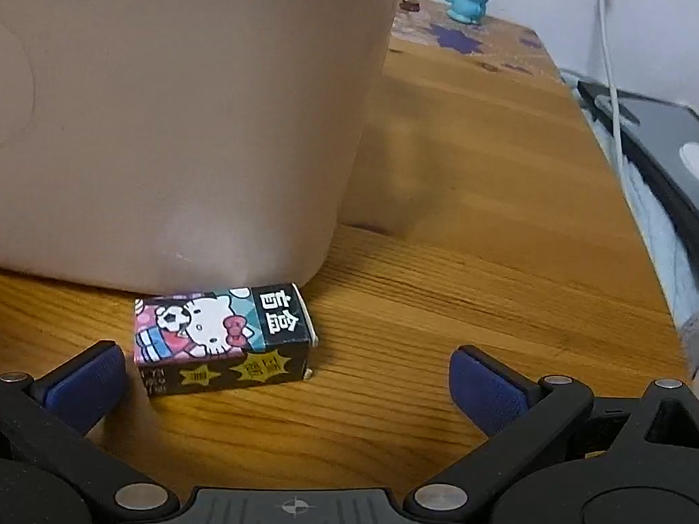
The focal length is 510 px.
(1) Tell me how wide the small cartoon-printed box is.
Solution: 3.0 centimetres.
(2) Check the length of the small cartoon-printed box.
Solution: 5.2 centimetres.
